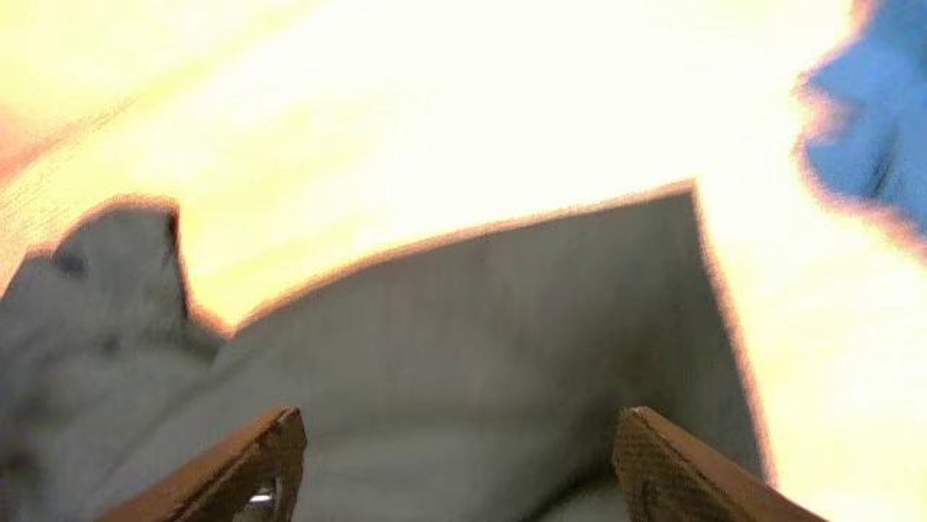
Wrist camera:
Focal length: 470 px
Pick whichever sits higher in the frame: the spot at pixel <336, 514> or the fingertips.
the fingertips

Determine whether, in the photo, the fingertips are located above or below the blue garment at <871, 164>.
below

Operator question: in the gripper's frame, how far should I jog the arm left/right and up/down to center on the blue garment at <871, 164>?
right 19.2 centimeters, then up 2.1 centimeters

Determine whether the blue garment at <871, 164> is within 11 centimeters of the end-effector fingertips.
no

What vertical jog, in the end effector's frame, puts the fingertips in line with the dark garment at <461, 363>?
down 10.3 centimeters

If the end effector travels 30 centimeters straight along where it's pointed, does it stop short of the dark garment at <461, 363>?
no

